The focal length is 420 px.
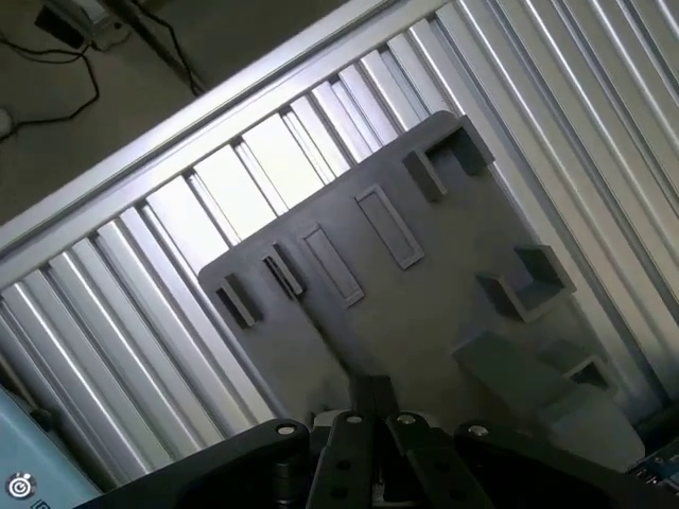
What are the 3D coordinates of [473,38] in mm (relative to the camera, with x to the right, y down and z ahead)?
(95, -155, 291)

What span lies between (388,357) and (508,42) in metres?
0.236

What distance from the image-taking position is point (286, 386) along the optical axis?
0.940ft

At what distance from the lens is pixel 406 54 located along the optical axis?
289 mm

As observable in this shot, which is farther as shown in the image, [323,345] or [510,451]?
[323,345]

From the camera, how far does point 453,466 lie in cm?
8.3

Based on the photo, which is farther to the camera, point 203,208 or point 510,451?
point 203,208

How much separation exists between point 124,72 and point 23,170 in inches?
15.53

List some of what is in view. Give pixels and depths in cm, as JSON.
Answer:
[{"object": "bare grey fixture", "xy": [424, 317], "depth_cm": 28.6}, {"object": "slatted table", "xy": [598, 121], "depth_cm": 29.4}]

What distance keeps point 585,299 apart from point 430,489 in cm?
27.4

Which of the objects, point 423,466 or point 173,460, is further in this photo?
point 173,460

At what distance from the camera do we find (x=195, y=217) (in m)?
0.290

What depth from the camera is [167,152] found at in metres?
0.292

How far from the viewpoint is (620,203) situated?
0.970 feet

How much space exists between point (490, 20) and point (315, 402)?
293 millimetres

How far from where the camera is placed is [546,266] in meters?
0.259

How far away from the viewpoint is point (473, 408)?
0.957ft

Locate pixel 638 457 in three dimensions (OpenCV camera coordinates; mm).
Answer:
(110, 73, 151)
